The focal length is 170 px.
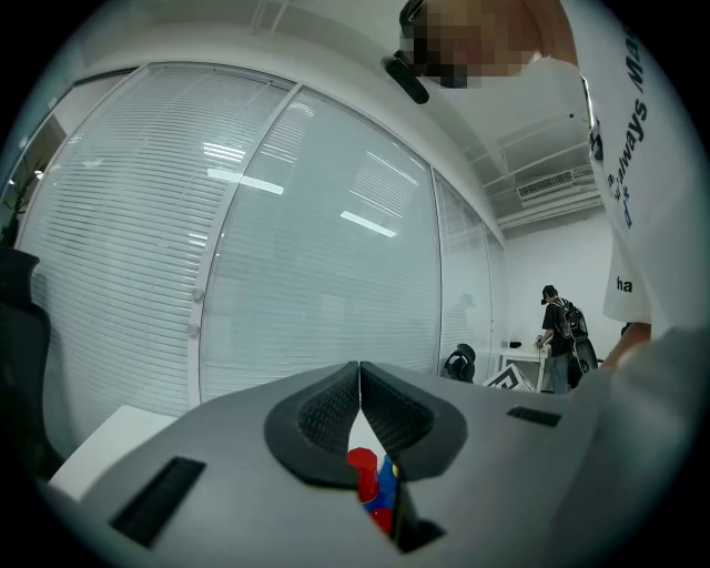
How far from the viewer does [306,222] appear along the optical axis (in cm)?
56.2

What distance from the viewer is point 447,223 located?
3.557 ft

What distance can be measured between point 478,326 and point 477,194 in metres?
1.625

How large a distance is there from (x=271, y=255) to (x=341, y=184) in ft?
1.386

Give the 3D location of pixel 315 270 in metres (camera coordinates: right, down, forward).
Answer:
(-0.137, -0.037, 0.562)

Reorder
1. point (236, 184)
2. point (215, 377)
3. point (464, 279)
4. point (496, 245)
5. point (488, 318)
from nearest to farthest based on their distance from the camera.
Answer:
point (215, 377) → point (236, 184) → point (464, 279) → point (488, 318) → point (496, 245)

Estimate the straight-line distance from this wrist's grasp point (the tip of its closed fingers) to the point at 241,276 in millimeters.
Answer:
478

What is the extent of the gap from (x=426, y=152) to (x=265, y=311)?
60.70 inches

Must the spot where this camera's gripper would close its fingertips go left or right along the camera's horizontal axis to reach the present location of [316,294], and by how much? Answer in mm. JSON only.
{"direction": "left", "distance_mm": 140}

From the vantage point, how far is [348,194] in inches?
26.36

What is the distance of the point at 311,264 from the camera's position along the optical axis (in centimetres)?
55.7

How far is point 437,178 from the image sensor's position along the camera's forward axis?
1122mm

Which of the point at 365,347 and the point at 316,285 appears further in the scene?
the point at 365,347

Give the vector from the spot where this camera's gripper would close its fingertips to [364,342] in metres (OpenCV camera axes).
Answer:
(0.025, 0.184, 0.514)

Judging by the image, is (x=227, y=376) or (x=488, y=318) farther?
(x=488, y=318)

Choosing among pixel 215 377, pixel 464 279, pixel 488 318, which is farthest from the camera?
pixel 488 318

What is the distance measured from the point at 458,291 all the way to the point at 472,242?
1.995 ft

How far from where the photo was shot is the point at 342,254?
62.1cm

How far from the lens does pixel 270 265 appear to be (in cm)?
48.5

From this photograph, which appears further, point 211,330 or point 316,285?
point 316,285

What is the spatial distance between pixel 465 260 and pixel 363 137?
112.1 centimetres

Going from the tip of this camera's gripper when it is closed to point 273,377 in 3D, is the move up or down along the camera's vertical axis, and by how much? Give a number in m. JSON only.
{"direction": "down", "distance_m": 0.245}

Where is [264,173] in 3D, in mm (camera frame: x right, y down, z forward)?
(-323, -382, 492)

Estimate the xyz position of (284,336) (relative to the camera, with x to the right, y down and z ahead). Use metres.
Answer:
(-0.221, 0.173, 0.483)

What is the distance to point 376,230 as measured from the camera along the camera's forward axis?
724 millimetres

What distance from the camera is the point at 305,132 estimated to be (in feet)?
1.934

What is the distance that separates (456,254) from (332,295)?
98.6cm
